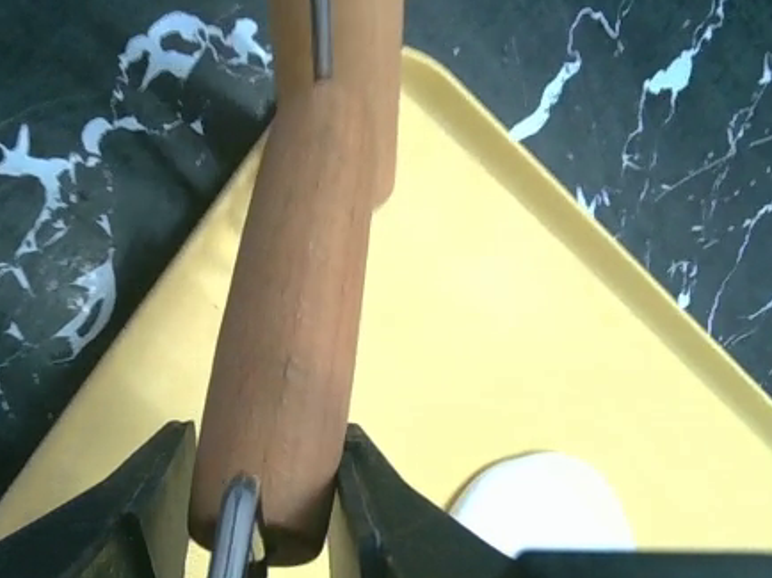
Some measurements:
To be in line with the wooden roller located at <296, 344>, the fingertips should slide 0.008 metres right.
